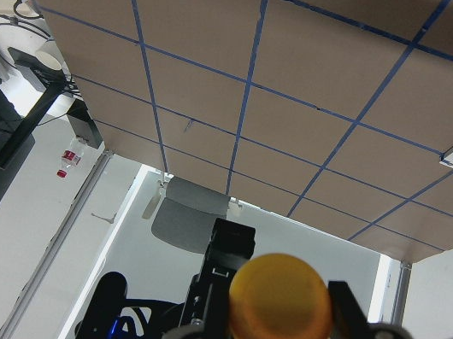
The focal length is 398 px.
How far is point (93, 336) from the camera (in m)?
0.288
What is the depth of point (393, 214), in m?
1.153
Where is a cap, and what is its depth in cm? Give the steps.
Location: (279, 307)
Edge pixels: (230, 309), (331, 309)
Span in the image = 331 - 230 = 101 px
True span ≈ 3.5 cm
Depth = focal length × true span / span in the image = 398 × 3.5 / 101 = 13.8 cm
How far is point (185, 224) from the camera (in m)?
2.359
